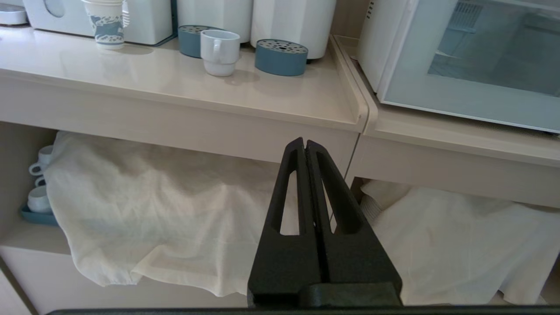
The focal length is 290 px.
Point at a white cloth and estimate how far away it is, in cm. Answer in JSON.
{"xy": [160, 207], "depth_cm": 73.1}
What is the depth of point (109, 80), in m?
0.476
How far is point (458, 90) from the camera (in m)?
0.512
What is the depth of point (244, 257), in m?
0.744
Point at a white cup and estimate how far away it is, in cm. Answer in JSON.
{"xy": [220, 42], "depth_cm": 51.2}
